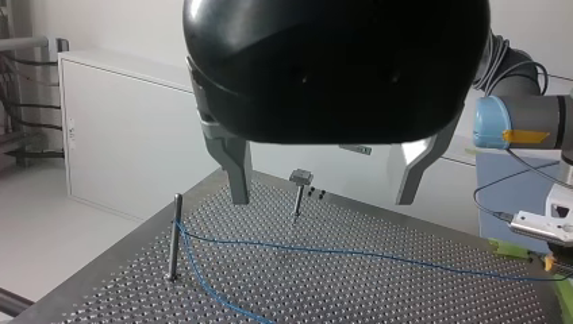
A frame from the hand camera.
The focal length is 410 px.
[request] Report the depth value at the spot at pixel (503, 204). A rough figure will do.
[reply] It's roughly 1.14m from the lens.
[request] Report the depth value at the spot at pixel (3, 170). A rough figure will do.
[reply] It's roughly 2.14m from the lens.
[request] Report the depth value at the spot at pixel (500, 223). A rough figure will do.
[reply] It's roughly 1.08m from the lens.
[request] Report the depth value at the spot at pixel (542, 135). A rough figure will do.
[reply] It's roughly 0.57m from the lens.
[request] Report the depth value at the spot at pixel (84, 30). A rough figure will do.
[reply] It's roughly 1.94m from the lens.
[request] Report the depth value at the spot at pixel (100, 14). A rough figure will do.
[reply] It's roughly 1.89m from the lens.
